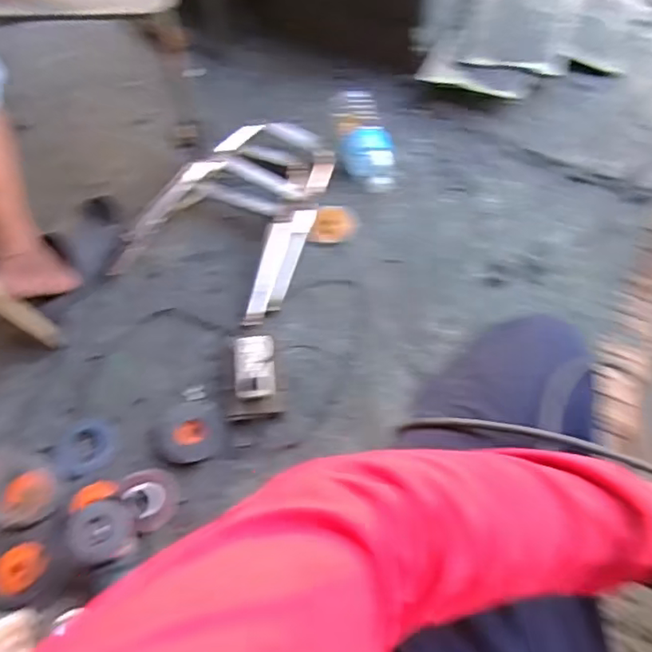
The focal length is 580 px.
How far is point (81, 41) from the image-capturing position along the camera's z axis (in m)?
1.24

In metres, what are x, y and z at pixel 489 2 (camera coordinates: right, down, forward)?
(0.381, -0.752, 1.320)

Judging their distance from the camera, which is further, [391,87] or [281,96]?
[281,96]

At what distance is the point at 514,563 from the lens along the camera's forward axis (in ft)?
1.00

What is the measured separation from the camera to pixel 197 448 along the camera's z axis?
3.112ft

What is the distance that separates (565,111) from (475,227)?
0.37m

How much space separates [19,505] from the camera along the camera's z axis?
0.90 metres

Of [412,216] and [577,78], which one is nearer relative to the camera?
[412,216]

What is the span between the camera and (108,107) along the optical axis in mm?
1307

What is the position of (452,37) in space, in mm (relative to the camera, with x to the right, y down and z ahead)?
(275, -627, 1238)

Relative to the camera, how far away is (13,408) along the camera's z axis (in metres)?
1.01

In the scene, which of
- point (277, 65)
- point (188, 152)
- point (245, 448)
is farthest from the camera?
point (277, 65)

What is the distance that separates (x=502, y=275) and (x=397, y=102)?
501 millimetres

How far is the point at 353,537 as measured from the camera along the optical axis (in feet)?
0.80

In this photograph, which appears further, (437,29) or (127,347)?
(437,29)

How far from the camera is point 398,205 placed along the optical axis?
43.65 inches

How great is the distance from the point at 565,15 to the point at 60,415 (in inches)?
52.06

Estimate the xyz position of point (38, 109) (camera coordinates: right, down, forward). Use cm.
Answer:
(-61.4, -46.3, 123.9)

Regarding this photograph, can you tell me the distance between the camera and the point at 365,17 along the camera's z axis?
5.022 ft

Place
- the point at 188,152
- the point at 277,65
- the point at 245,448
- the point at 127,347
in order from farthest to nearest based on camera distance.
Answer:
the point at 277,65 > the point at 188,152 > the point at 127,347 > the point at 245,448

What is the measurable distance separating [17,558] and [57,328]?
39.2 centimetres

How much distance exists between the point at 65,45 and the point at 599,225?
45.54 inches

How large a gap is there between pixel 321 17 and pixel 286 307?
0.90 m
